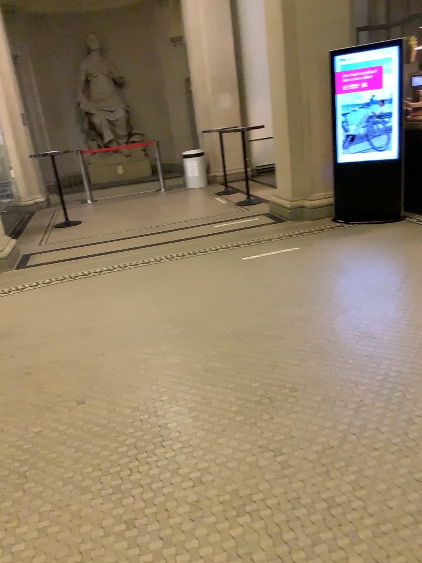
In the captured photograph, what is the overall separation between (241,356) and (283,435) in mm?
754

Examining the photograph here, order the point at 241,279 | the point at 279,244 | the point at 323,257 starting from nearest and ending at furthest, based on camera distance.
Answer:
1. the point at 241,279
2. the point at 323,257
3. the point at 279,244

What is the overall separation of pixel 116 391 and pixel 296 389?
3.15 feet

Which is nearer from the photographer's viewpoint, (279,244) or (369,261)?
(369,261)

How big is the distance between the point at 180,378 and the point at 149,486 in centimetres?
79

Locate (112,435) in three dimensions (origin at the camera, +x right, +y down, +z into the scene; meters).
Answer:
(-0.45, 0.74, 2.16)

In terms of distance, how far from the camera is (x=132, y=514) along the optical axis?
171 cm

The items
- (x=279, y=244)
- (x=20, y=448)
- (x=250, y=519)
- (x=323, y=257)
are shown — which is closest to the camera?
(x=250, y=519)

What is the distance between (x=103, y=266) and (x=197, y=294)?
1545 mm

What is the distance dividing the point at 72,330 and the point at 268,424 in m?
1.82

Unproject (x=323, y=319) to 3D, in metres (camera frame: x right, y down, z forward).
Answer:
(0.74, 0.29, 3.07)

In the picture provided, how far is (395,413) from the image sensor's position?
2.06 m

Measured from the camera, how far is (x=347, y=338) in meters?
2.77

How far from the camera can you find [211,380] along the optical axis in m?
2.52

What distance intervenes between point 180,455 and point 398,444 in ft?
2.94

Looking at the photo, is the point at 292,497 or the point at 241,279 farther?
the point at 241,279

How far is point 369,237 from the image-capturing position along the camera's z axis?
4730 millimetres

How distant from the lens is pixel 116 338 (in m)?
3.17

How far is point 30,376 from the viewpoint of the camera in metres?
2.82

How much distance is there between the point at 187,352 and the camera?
286cm

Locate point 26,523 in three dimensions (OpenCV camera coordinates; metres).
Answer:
(-0.68, 0.92, 1.73)

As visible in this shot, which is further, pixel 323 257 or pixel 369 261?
pixel 323 257

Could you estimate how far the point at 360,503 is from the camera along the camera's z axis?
1633 millimetres
